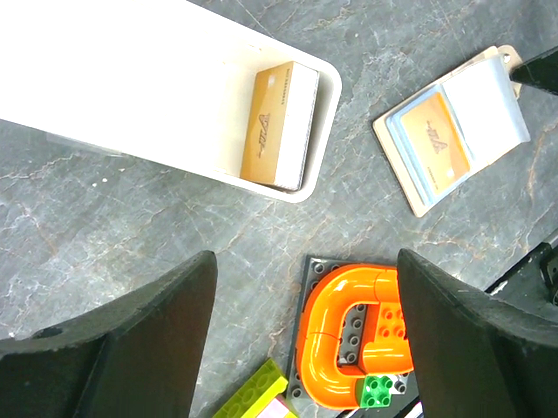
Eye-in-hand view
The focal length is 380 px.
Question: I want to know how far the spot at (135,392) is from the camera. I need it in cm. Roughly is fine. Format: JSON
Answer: {"value_cm": 8}

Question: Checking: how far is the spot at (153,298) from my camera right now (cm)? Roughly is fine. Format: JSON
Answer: {"value_cm": 10}

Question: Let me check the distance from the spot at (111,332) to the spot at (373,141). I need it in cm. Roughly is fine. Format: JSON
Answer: {"value_cm": 30}

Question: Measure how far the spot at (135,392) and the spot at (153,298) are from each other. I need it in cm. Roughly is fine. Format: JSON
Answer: {"value_cm": 2}

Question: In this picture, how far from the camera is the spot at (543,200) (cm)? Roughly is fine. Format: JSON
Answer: {"value_cm": 41}

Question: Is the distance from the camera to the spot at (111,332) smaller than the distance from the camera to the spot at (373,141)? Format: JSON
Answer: {"value": true}

